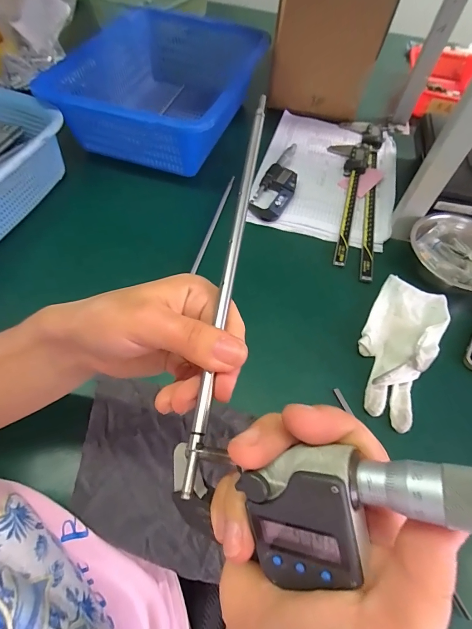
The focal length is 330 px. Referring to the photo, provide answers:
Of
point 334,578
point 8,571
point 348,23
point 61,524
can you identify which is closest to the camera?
point 334,578

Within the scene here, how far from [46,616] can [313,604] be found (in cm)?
15.7

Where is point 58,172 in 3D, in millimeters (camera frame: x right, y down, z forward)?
(-262, -210, 489)

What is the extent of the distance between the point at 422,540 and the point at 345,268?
38.0cm

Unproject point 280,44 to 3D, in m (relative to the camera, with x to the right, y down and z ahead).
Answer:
(0.080, -0.483, 0.591)

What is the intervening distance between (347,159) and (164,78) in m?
0.388

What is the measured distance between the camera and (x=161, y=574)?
0.340 metres

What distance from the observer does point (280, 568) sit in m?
0.129

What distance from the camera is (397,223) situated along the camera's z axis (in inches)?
18.21

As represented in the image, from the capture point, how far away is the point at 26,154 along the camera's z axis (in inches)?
16.00

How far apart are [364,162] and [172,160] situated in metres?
0.315

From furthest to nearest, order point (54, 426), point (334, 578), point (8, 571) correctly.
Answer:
1. point (54, 426)
2. point (8, 571)
3. point (334, 578)

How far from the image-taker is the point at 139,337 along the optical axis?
0.547 feet

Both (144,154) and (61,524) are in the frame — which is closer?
(61,524)

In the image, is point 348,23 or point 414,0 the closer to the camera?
point 348,23

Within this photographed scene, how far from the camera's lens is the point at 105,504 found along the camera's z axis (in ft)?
0.945

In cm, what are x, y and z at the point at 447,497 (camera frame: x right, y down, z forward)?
(6.2, 5.4, 9.7)

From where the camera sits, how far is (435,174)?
396mm

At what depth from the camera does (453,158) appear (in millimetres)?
375

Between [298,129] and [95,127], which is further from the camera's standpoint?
[298,129]

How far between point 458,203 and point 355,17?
343 millimetres

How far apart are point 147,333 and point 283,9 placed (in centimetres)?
63.3

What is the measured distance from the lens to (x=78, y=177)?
52.4cm
